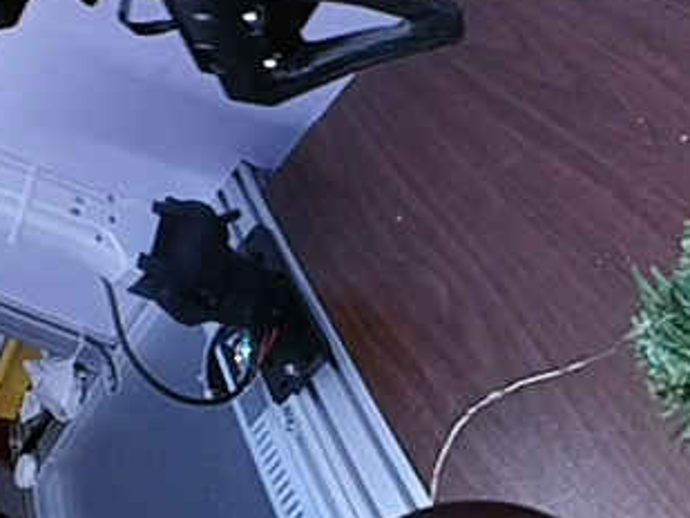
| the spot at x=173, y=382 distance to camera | 779 millimeters |
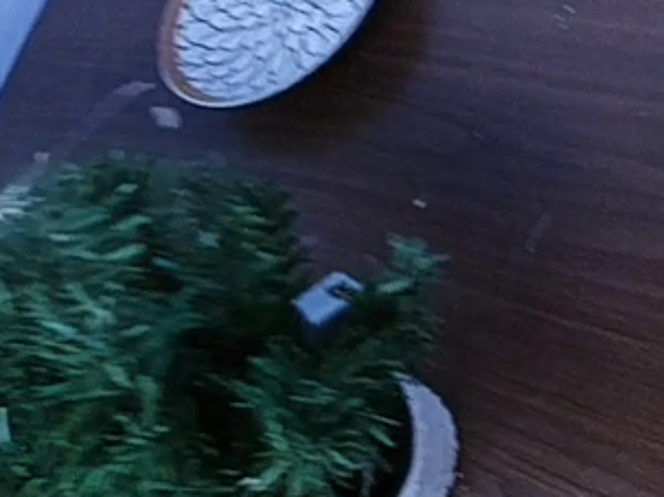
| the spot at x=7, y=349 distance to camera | 191 millimeters |
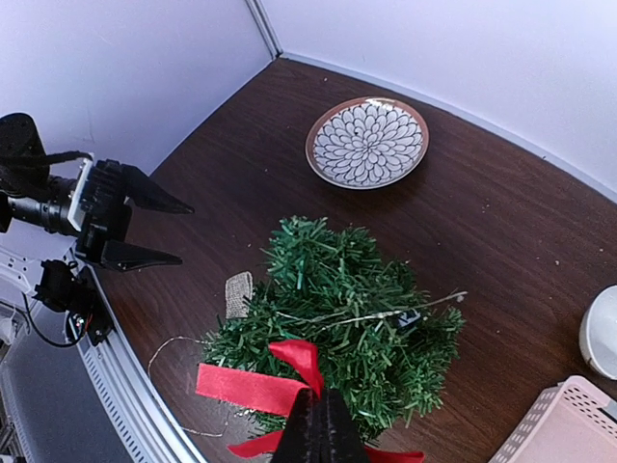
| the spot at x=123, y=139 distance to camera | 660 millimeters |
